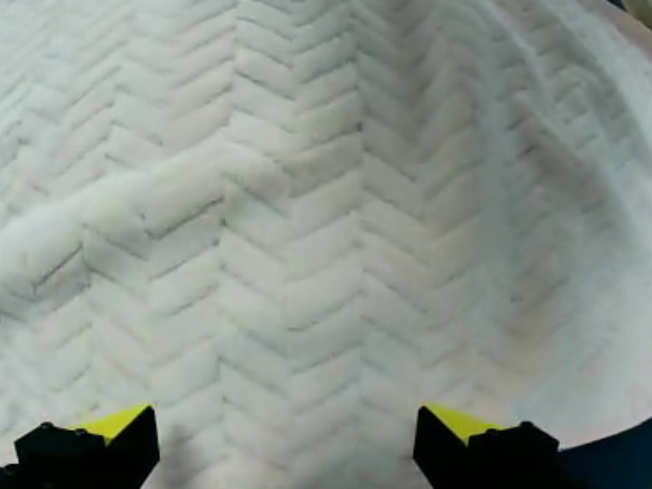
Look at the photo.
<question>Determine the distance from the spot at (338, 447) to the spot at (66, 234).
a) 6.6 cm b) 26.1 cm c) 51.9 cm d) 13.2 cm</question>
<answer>d</answer>
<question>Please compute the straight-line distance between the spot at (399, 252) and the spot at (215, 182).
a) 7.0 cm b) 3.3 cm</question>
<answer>a</answer>
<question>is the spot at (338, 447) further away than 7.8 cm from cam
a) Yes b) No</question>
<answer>a</answer>
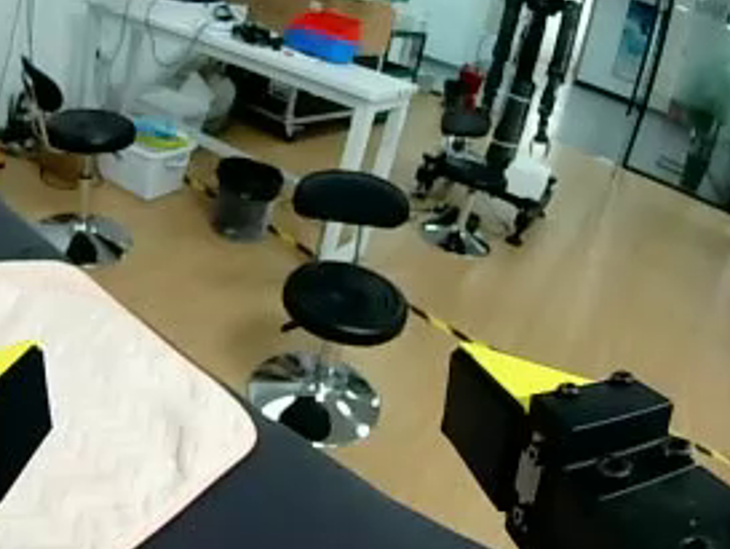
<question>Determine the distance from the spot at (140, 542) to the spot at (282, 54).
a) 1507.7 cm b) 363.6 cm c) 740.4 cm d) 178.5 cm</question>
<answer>d</answer>
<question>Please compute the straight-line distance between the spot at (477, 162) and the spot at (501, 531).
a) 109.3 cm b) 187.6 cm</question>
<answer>b</answer>
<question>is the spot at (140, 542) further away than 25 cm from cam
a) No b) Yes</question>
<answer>b</answer>
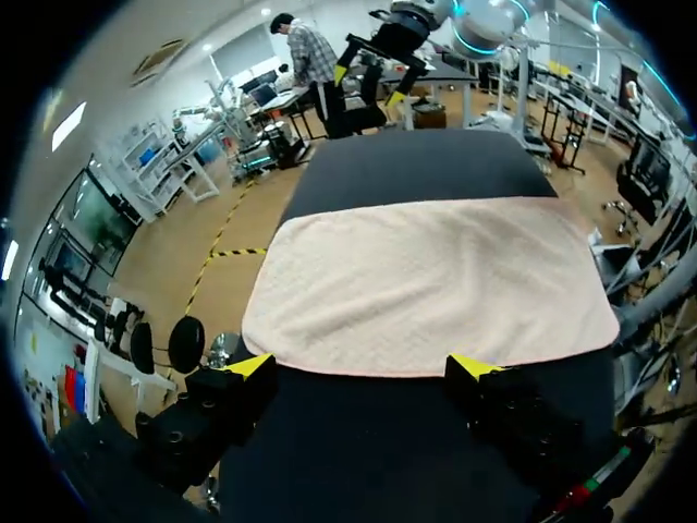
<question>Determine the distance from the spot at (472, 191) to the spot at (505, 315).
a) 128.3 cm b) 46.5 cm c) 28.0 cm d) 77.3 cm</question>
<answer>c</answer>
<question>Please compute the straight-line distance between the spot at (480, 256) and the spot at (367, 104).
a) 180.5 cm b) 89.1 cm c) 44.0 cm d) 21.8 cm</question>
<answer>a</answer>
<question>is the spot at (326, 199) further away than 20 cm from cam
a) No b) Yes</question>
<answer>b</answer>
